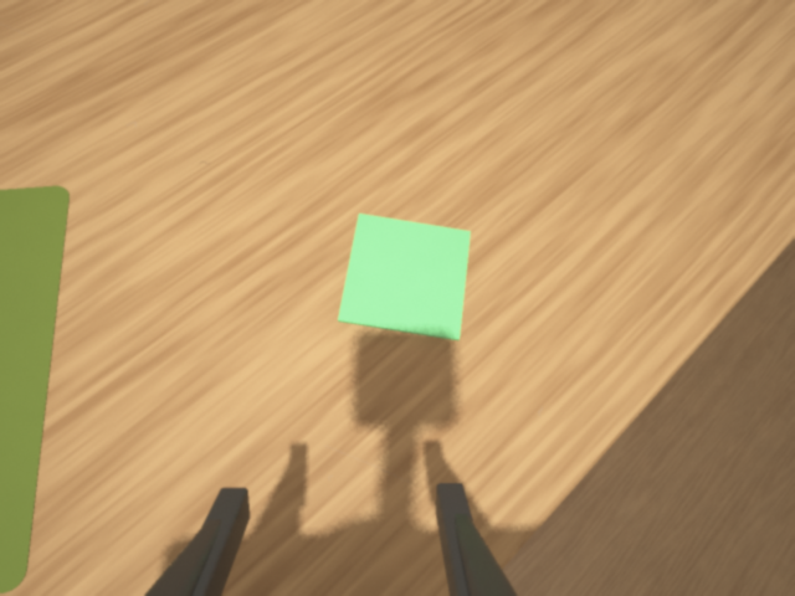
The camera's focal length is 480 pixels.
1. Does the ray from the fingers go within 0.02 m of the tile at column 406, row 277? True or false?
False
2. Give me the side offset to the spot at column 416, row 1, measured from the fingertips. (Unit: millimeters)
40 mm right
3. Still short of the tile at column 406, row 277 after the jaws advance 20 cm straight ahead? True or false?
False
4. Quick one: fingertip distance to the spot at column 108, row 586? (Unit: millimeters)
151 mm
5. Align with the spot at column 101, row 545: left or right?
Left
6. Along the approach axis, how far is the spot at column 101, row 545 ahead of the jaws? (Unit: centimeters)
6.8 cm
